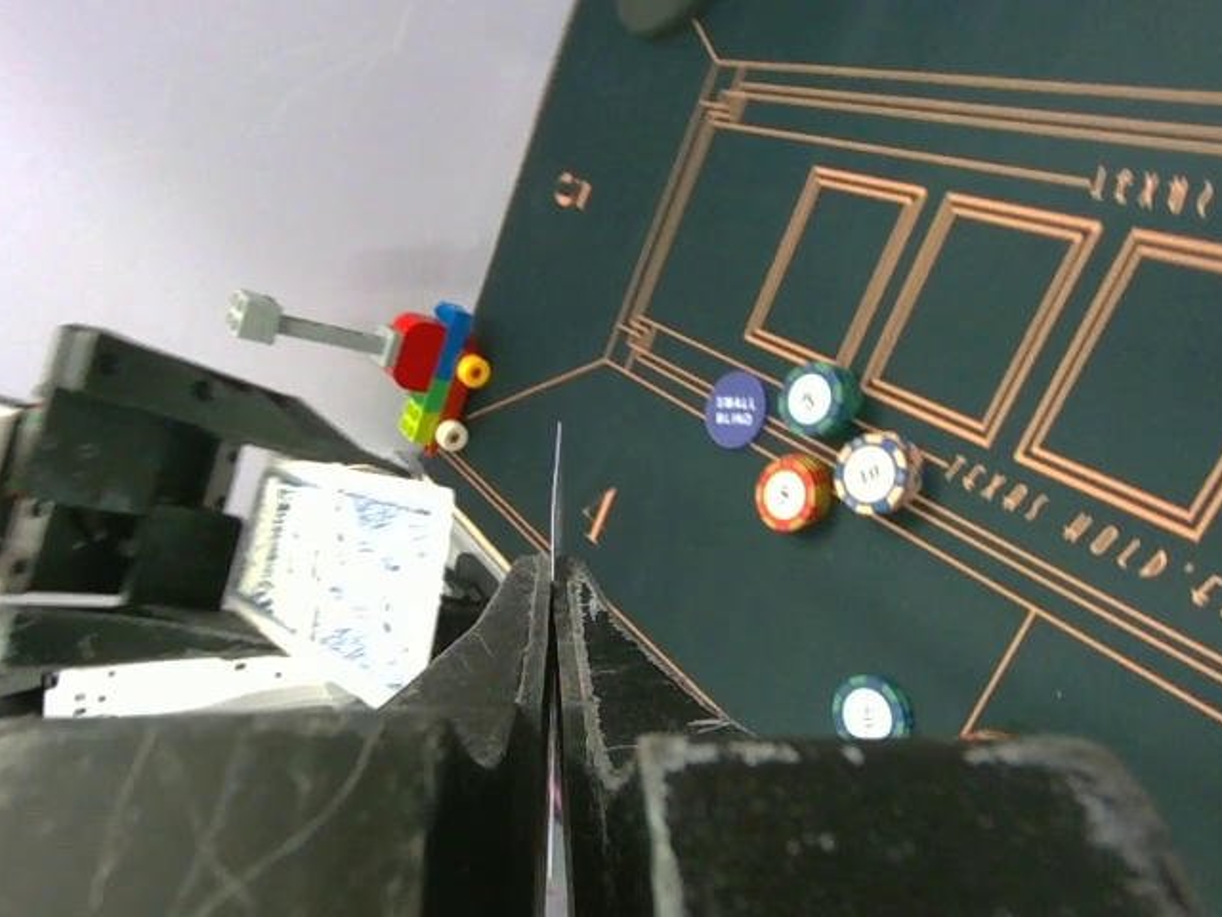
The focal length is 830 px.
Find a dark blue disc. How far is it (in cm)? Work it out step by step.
Pixel: (734, 409)
Endpoints: (737, 371), (737, 447)
Size in pixels = 447 − 371 = 76 px
Actual size ≈ 4.8 cm
Distance from the camera = focal length × actual size ÷ size in pixels = 830 × 4.8 ÷ 76 = 52.4 cm
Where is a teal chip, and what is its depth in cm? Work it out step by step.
Pixel: (820, 398)
Endpoints: (784, 388), (857, 412)
Size in pixels = √((857 − 784)² + (412 − 388)²) = 77 px
Actual size ≈ 4.0 cm
Distance from the camera = focal length × actual size ÷ size in pixels = 830 × 4.0 ÷ 77 = 43.1 cm
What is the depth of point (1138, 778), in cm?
32.5
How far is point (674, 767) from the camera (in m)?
0.03
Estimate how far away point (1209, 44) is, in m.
0.33
